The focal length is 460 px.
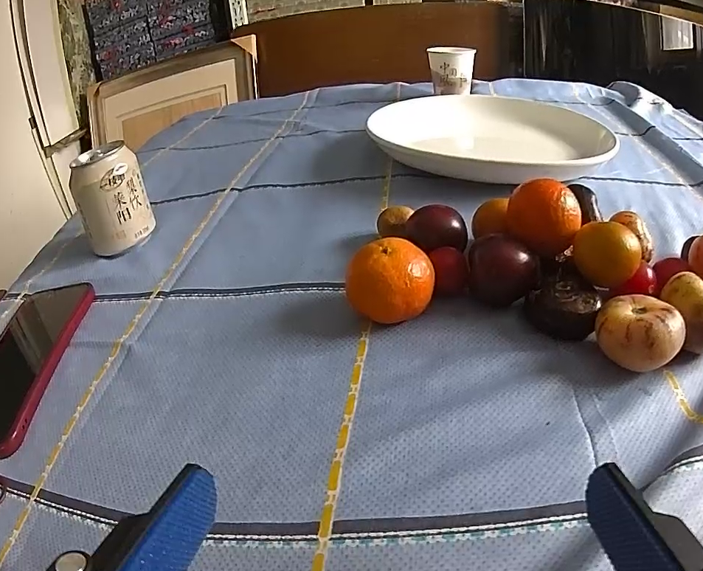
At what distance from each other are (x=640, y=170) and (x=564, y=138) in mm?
96

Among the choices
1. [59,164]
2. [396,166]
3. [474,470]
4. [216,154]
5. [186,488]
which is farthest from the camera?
[59,164]

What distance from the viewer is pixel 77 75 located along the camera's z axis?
1.36 meters

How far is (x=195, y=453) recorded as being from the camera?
0.613 feet

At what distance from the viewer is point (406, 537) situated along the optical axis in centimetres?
13.4

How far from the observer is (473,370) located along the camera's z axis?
0.21 m

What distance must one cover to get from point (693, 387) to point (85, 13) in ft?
6.62

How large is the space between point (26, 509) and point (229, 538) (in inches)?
4.97

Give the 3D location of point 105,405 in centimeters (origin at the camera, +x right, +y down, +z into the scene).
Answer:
(-14.0, 6.2, 22.1)

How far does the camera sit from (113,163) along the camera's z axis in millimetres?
333

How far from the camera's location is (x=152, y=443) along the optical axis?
19.5 cm

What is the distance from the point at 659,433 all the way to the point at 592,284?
0.09 meters

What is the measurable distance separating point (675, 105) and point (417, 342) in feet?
5.29

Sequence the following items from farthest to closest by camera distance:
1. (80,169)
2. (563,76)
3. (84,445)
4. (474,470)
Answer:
(563,76)
(80,169)
(84,445)
(474,470)

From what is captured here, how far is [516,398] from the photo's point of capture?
18.7cm

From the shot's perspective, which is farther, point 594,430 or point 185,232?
point 185,232

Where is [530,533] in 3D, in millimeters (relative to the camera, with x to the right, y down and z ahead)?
(58, 81, 124)

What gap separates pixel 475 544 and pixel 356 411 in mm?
83

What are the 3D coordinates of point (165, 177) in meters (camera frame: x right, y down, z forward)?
(-0.224, -0.134, 0.505)

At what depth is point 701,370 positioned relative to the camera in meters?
0.18

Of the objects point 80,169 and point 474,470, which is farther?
point 80,169

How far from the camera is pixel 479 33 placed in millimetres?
1279

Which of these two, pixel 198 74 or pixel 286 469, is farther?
pixel 198 74
